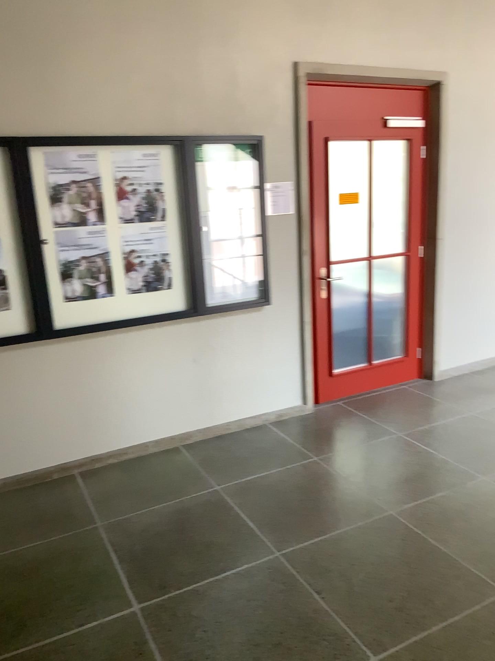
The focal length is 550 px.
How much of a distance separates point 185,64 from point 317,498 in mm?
2645

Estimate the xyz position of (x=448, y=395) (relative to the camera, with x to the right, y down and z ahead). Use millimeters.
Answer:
(1619, 574, 4402)

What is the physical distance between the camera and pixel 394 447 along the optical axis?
356 centimetres

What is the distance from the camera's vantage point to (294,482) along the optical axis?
10.4ft

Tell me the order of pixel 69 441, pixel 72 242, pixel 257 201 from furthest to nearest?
pixel 257 201, pixel 69 441, pixel 72 242

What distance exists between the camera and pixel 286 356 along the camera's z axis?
13.4 ft

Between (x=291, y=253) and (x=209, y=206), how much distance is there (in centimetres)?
72

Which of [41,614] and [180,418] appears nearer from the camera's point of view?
[41,614]

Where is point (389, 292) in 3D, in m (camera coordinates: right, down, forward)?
(1.16, -0.26, 4.48)

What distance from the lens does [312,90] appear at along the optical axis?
3.81 meters

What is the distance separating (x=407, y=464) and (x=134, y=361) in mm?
1811

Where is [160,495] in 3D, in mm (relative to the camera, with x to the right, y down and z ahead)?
(-486, 966, 3084)

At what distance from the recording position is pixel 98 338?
339 cm

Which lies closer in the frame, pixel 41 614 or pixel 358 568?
pixel 41 614

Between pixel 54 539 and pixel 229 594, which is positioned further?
pixel 54 539

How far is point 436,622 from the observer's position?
6.90ft

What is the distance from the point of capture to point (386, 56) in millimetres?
3941

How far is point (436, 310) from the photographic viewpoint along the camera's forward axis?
464cm

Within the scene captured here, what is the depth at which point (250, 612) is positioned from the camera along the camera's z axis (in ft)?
7.19

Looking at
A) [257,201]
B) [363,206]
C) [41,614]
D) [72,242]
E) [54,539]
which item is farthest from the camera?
[363,206]

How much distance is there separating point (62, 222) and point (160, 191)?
620mm

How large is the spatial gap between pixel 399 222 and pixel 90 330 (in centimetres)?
256

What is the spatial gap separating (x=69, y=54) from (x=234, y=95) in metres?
1.02
